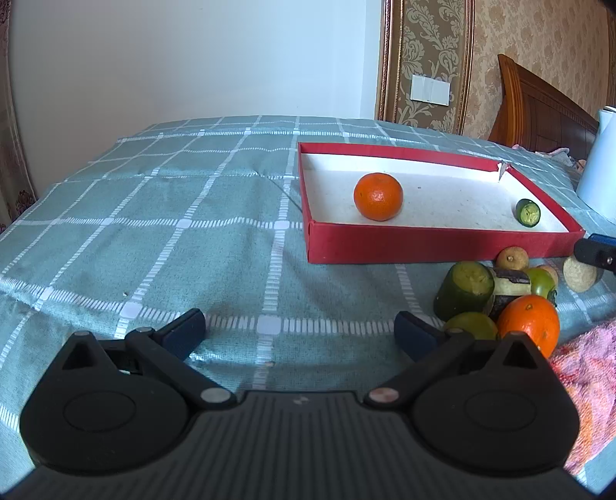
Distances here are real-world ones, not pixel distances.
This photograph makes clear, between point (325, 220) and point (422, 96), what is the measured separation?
32.73 inches

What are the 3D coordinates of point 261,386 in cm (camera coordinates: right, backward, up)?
(-1.8, -12.3, -6.8)

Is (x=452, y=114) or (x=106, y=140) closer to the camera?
(x=106, y=140)

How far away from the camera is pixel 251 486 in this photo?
3.4 cm

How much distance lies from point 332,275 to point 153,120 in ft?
2.705

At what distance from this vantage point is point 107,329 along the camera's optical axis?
0.456 ft

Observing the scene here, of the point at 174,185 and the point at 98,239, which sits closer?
the point at 98,239

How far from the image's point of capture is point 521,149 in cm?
87.0

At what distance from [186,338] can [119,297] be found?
83 millimetres

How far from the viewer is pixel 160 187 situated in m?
0.300

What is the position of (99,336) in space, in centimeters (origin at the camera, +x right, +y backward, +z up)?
(-12.0, -13.4, -5.5)

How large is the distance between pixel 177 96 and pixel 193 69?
95 mm

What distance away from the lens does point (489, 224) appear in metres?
0.256

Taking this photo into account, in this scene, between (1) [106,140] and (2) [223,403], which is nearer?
(2) [223,403]

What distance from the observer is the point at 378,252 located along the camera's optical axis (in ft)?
0.632

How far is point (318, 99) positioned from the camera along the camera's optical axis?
0.832 m

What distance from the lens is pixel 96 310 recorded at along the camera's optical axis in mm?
149

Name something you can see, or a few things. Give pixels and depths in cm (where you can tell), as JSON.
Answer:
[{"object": "pink towel", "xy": [589, 381]}, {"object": "orange", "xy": [378, 196], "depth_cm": 22.7}, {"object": "red box", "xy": [424, 240], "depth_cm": 18.7}, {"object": "wooden headboard", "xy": [539, 111]}, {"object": "thick cucumber chunk", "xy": [463, 290], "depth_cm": 13.9}]
